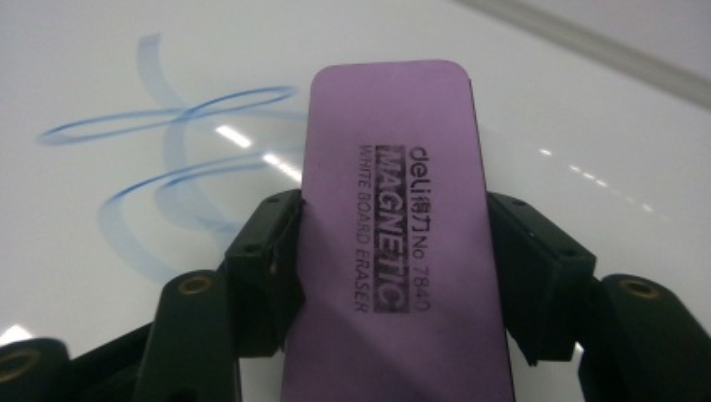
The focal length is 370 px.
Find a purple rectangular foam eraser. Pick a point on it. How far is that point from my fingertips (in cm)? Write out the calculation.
Where the fingertips would meet: pixel (383, 222), depth ~ 11.2 cm
Purple rectangular foam eraser: pixel (398, 339), depth ~ 7.5 cm
Ahead = object depth - fingertip depth = 7.5 - 11.2 = -3.7 cm
Right of the fingertips ~ 0.0 cm
Down from the fingertips ~ 2.2 cm
Straight-line distance = sqrt(ahead**2 + right**2 + down**2) = sqrt((-3.7)**2 + 0.0**2 + 2.2**2) = 4.3 cm
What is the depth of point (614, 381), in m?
0.057
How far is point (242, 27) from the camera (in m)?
0.163
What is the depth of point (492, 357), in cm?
7.3
